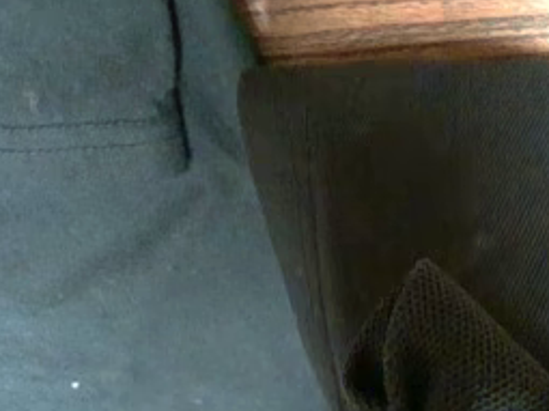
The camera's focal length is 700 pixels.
The estimated depth of the spot at (257, 302) from the camera is 22.2 cm.
The estimated depth of the spot at (224, 328) from the camera is 23.1 cm.
The estimated depth of the spot at (438, 192) from the camera is 17.9 cm.
